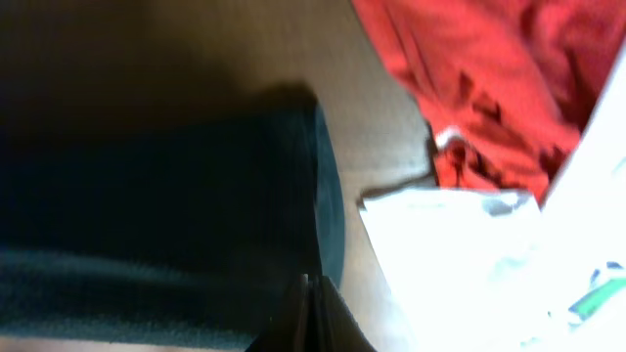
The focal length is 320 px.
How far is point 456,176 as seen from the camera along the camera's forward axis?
0.207 metres

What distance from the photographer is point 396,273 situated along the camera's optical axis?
10.27 inches

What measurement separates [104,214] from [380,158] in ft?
0.599

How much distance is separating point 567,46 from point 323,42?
12.9cm

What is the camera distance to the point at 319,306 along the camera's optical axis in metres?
0.072

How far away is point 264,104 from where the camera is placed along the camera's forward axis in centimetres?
20.3

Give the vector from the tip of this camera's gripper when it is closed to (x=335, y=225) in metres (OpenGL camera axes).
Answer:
(0.019, -0.003, -0.147)

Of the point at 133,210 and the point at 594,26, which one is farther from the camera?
the point at 133,210

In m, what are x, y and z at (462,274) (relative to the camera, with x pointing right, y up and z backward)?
(0.114, -0.074, -0.236)

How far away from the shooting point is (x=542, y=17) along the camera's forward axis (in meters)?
0.163

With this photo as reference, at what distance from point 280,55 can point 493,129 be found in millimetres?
131

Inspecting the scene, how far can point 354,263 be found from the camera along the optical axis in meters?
0.269

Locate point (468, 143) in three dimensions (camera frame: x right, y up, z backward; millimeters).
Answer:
(97, 19, -194)

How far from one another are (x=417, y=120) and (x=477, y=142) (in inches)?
1.53

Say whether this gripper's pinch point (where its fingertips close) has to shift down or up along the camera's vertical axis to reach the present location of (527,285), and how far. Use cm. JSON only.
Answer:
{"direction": "down", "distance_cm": 4.3}

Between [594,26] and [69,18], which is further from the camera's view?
[69,18]

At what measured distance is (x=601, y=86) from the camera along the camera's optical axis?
0.162m

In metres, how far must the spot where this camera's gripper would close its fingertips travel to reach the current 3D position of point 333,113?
0.134

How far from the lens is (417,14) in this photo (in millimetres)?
156

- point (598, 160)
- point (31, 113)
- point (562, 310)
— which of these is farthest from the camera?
point (562, 310)

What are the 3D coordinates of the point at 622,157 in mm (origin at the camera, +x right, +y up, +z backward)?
(180, 10, -181)

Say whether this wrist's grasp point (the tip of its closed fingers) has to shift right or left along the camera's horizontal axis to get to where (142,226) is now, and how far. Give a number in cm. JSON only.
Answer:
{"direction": "left", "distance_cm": 10.5}

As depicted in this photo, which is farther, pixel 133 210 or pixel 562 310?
pixel 562 310

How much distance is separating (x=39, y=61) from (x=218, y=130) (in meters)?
0.117

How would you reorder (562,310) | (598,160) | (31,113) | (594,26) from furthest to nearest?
1. (562,310)
2. (31,113)
3. (598,160)
4. (594,26)

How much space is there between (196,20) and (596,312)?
380mm

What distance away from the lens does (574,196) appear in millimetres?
191
